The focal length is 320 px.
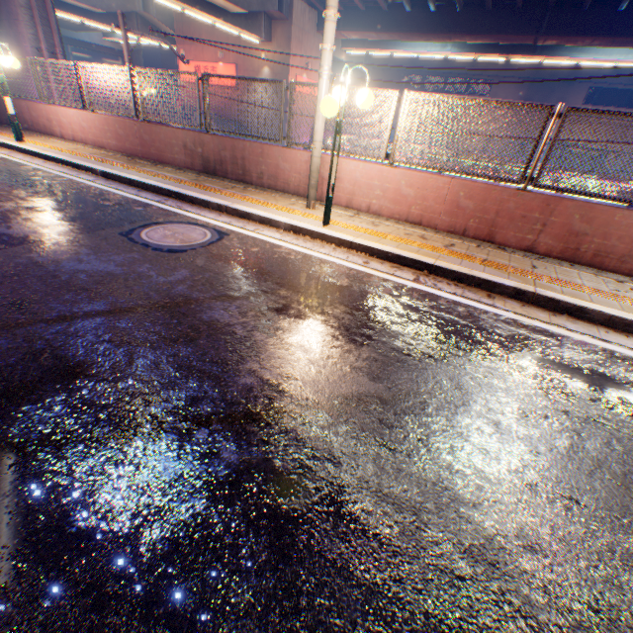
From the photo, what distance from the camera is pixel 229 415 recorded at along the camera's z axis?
2223 millimetres

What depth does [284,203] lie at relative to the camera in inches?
279

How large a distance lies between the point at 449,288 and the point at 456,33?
26.7m

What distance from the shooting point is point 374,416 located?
93.5 inches

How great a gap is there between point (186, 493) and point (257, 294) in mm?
2383

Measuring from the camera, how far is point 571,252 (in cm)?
552

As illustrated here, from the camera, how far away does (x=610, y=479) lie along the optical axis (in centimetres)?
215

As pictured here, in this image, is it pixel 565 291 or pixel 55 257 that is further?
pixel 565 291

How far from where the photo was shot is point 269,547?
157 centimetres

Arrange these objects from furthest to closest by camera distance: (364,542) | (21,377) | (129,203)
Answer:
1. (129,203)
2. (21,377)
3. (364,542)

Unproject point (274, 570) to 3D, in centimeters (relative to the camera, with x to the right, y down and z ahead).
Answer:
(-20, 120, 150)

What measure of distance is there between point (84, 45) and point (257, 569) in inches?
2514

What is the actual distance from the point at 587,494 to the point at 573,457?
0.29m

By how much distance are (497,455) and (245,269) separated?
11.4ft

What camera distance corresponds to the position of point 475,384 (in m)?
2.84

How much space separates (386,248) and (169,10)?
38611mm

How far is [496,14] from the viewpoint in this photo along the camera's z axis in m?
20.4

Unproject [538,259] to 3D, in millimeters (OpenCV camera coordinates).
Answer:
(3960, -1014, 5645)

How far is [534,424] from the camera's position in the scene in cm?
250

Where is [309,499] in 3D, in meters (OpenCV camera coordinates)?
(-0.04, 1.04, 1.79)

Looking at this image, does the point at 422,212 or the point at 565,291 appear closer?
the point at 565,291

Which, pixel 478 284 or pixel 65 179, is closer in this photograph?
pixel 478 284

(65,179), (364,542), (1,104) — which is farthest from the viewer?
(1,104)
